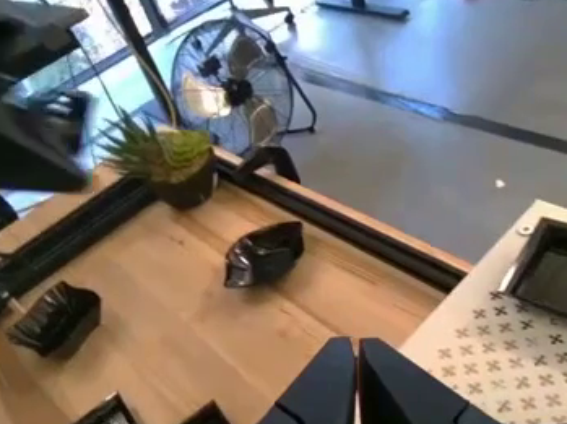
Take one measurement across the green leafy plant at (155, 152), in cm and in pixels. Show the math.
True size ≈ 6.7 cm
Edges: (149, 179), (161, 130)
Size in the image = sqrt((161 - 149)^2 + (179 - 130)^2) = 50 px
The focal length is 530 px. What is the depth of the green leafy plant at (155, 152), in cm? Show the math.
Distance from the camera = focal length * true size / size in the image = 530 * 6.7 / 50 = 71.0 cm
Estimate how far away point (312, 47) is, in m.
3.081
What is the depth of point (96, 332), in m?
0.587
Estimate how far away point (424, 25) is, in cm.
290.0
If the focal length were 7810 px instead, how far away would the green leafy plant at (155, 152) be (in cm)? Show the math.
Distance from the camera = focal length * true size / size in the image = 7810 * 6.7 / 50 = 1046.5 cm
